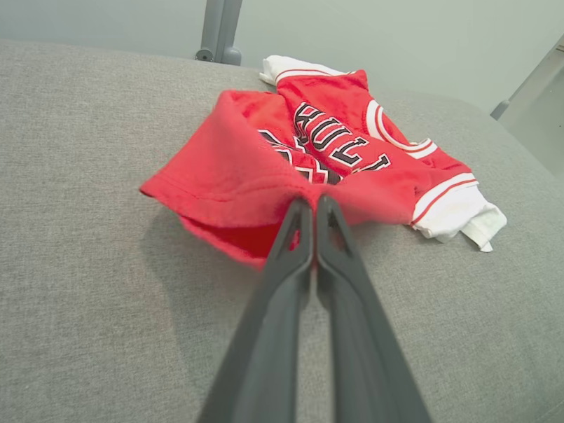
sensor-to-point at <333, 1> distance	705 mm
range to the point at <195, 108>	357 mm
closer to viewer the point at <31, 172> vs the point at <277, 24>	the point at <31, 172>
